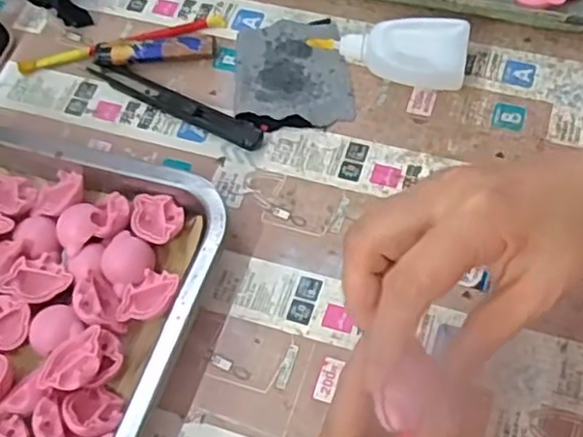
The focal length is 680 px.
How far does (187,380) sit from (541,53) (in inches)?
12.09

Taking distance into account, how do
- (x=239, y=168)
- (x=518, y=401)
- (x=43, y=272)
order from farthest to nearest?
(x=239, y=168) → (x=43, y=272) → (x=518, y=401)

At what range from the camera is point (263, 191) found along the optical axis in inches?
16.56

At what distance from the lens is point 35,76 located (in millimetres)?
483

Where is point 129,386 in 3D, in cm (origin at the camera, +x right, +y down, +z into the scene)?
(-8.4, 8.8, 36.2)

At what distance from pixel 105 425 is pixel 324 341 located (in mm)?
118

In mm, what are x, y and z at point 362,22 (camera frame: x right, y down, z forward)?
(50, -137, 479)

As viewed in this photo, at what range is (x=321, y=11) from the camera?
1.602ft

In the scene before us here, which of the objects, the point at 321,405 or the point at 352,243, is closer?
the point at 352,243

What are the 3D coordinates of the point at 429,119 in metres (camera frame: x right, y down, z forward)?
(0.088, -0.063, 0.432)

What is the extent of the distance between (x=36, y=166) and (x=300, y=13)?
8.18 inches

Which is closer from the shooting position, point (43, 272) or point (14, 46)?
point (43, 272)

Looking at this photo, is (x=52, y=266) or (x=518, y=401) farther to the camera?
(x=52, y=266)

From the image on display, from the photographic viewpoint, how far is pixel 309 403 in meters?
0.355

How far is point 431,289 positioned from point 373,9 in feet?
0.988

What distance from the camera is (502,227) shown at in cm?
24.0

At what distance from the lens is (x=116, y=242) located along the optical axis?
389mm

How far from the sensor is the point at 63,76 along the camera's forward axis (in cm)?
48.1

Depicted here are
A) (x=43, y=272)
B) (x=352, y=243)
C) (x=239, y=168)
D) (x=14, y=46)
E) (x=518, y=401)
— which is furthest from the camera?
(x=14, y=46)

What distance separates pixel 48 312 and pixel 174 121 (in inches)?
5.83

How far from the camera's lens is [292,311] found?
38.1 centimetres

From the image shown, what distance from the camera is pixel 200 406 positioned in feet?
1.184

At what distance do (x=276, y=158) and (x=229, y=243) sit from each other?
0.211ft
